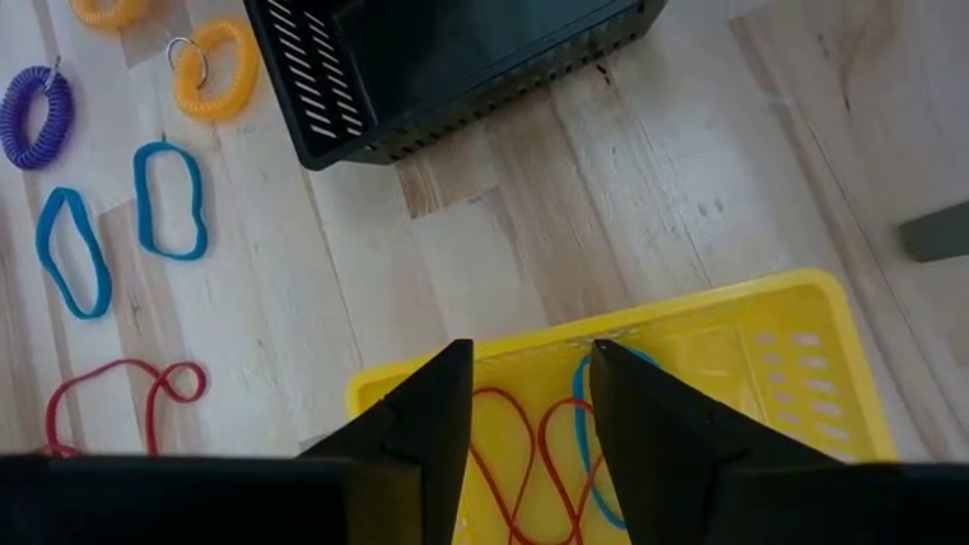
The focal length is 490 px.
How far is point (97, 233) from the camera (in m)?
0.27
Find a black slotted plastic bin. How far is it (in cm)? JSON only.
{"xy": [395, 68], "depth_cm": 23.2}
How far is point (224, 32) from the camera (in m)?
0.26
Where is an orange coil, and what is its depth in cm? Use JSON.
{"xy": [220, 108], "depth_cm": 25.2}
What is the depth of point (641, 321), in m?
0.14
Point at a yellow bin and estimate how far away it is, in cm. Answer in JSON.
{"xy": [751, 339], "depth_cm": 18.4}
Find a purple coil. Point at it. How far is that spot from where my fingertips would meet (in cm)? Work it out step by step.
Where the fingertips would meet: pixel (533, 359), depth ≈ 10.9 cm
Purple coil: pixel (32, 158), depth ≈ 27.8 cm
Ahead = object depth - fingertip depth = 27.8 - 10.9 = 16.9 cm
Right of the fingertips ≈ -27.0 cm
Down from the fingertips ≈ -8.6 cm
Total distance = sqrt(ahead^2 + right^2 + down^2) = sqrt(16.9^2 + (-27.0)^2 + (-8.6)^2) = 33.0 cm
